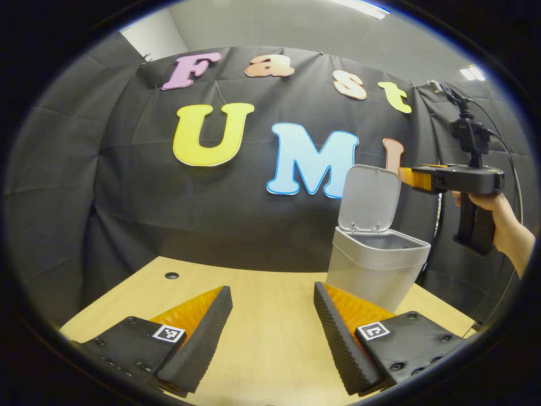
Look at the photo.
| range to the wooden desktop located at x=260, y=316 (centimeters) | 43.1 |
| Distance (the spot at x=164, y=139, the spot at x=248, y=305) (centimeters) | 79.7 |
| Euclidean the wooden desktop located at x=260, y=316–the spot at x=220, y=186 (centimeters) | 54.5 |
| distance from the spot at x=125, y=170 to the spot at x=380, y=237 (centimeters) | 106.8 |
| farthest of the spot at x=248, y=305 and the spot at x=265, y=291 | spot at x=265, y=291 |
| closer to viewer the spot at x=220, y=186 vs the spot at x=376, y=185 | spot at x=376, y=185 |
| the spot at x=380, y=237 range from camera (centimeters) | 47.3 |
